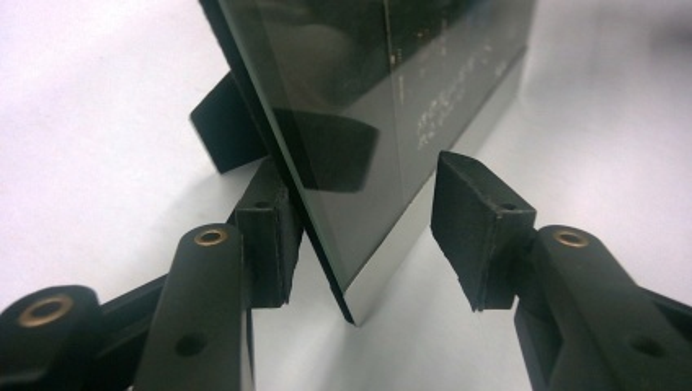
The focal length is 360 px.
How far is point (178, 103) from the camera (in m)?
0.197
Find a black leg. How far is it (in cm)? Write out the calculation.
Pixel: (229, 123)
Endpoints: (209, 93), (242, 165)
Apparent span = sqrt((242 - 209)**2 + (165 - 93)**2) = 79 px
True span ~ 3.6 cm
Distance from the camera = focal length * true span / apparent span = 360 * 3.6 / 79 = 16.4 cm
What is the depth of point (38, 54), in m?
0.219
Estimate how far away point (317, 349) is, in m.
0.129
